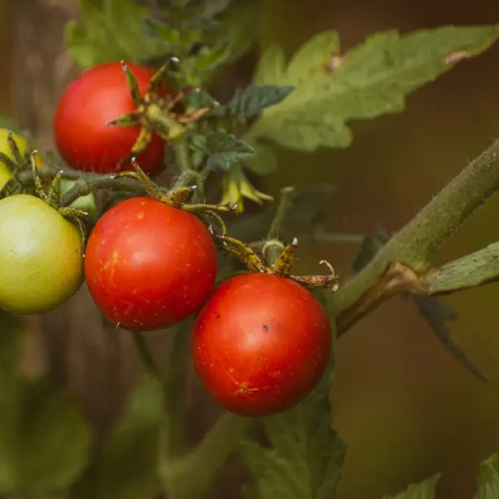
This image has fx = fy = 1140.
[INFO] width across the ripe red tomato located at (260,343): 3 cm.
